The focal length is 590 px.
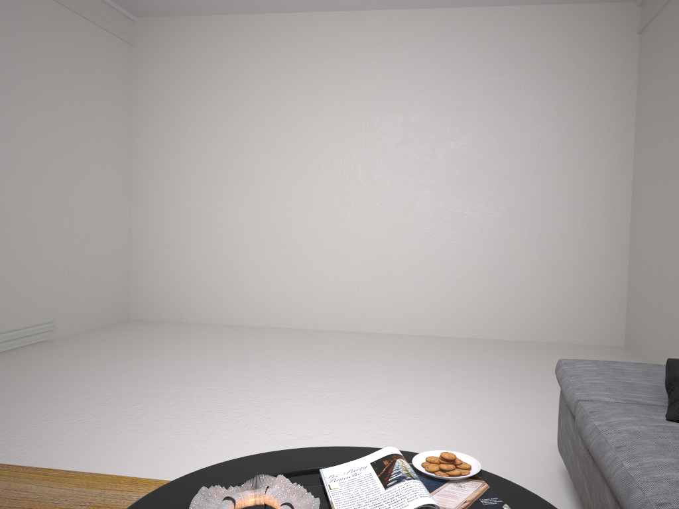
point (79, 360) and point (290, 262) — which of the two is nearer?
point (79, 360)

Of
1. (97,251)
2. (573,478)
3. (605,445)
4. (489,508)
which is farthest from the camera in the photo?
(97,251)

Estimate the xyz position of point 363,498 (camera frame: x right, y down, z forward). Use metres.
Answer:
(0.00, 0.52, 1.25)

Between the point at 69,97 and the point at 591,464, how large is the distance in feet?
17.1

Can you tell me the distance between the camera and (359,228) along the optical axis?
5.93 meters

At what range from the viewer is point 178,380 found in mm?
3903

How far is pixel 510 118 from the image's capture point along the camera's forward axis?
5.65 meters

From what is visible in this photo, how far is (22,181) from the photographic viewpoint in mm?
4723

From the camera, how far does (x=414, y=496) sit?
47.1 inches

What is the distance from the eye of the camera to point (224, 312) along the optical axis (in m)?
6.19

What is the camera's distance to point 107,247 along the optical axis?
5.91 meters

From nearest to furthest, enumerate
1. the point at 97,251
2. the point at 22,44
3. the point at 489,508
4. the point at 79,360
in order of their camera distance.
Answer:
the point at 489,508, the point at 79,360, the point at 22,44, the point at 97,251

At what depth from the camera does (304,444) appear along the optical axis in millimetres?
2821

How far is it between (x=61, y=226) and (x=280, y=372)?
256 cm

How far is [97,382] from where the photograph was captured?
3800 millimetres

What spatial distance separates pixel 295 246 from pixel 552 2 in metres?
3.40

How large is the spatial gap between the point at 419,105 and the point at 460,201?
103cm

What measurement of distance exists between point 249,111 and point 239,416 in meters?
3.74

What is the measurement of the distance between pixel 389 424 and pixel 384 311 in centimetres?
280

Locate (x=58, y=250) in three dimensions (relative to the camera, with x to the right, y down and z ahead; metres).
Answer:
(-2.69, -0.04, 5.19)

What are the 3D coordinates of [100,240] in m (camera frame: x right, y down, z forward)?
(-2.59, -0.14, 5.79)

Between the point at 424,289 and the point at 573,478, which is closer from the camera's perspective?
the point at 573,478

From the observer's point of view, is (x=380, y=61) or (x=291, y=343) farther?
(x=380, y=61)
